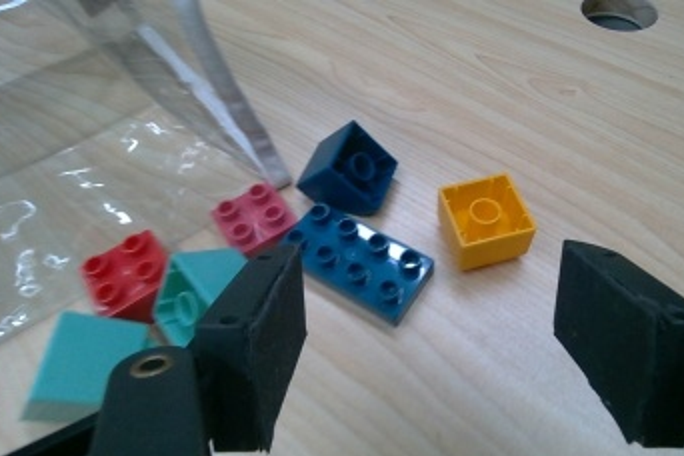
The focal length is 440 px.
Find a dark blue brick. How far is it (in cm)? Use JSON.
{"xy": [349, 175], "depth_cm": 19.9}
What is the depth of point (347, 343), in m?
0.176
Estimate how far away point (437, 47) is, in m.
0.281
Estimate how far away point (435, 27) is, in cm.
29.4
